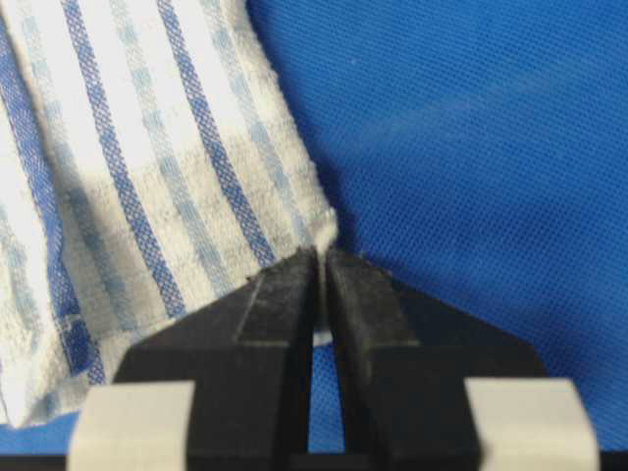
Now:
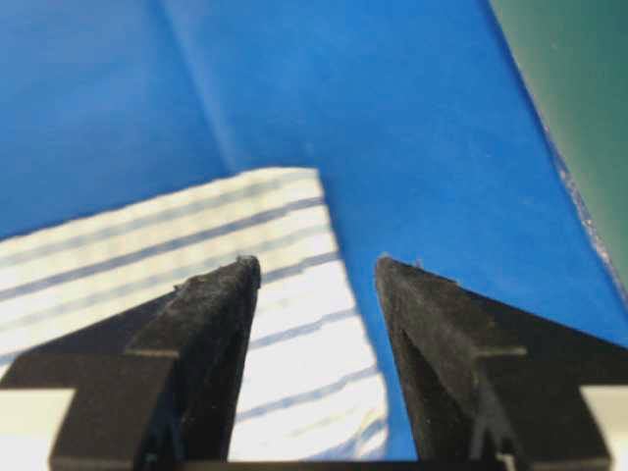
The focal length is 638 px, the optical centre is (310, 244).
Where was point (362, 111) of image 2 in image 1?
out of view
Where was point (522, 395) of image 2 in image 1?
on the gripper
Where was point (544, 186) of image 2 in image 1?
out of view
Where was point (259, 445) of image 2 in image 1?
out of view
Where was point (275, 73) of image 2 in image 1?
out of view
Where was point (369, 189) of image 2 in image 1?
out of view
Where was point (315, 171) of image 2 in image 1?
out of view
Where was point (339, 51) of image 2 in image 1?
out of view
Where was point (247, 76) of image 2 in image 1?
out of view
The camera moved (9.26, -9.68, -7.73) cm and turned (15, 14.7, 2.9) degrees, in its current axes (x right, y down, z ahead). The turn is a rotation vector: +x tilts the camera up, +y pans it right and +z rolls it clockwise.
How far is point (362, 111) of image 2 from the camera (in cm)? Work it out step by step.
Same point in image 1: out of view, so can't triangulate
Estimated depth ≈ 32.4 cm
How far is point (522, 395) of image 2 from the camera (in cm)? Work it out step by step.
Same point in image 1: it moves with the camera, so can't triangulate
Estimated depth ≈ 7.8 cm
